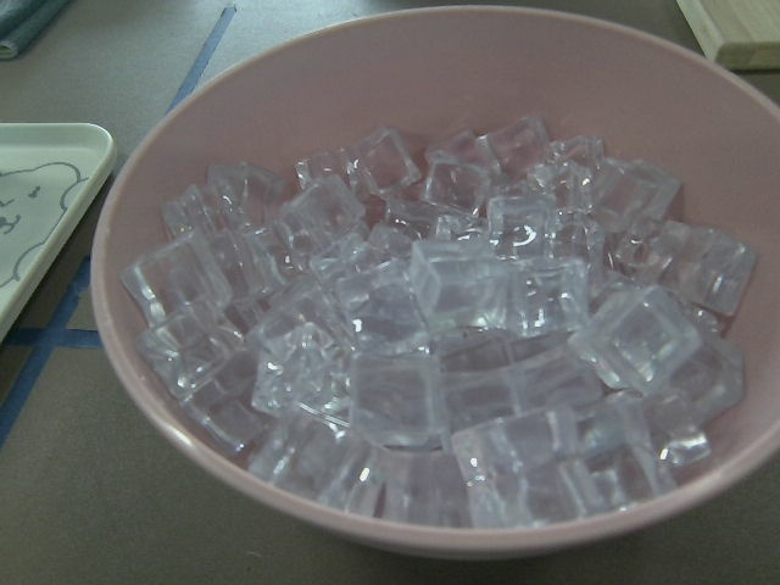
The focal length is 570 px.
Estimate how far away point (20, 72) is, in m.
0.41
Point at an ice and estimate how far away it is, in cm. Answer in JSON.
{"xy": [396, 411], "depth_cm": 14.4}
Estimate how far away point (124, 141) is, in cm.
34.9
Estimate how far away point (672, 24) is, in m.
0.39
